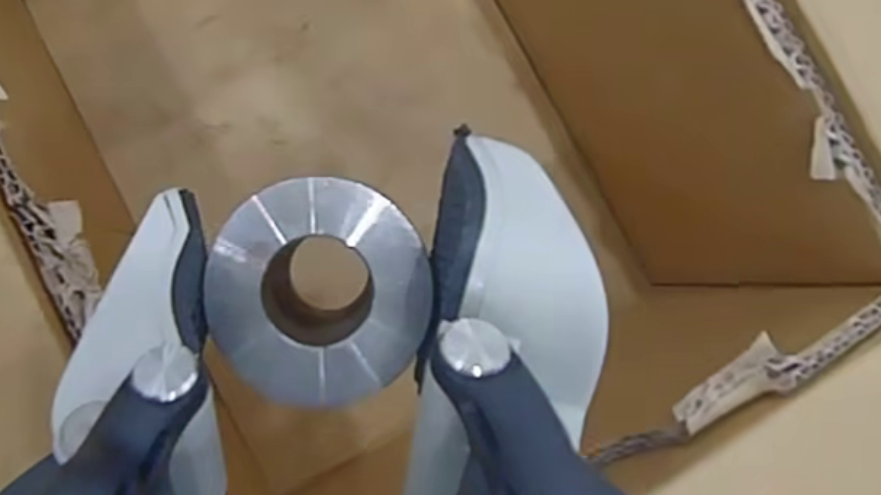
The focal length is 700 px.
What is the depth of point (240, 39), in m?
0.348
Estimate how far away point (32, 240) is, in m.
0.187
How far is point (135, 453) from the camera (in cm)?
8.1
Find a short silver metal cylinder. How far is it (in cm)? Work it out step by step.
Position in the image: (299, 353)
Edges: (317, 177), (317, 407)
Apparent span = 407 - 177 = 230 px
Physical span ~ 3.7 cm
Distance from the camera = focal length * physical span / apparent span = 700 * 3.7 / 230 = 11.3 cm
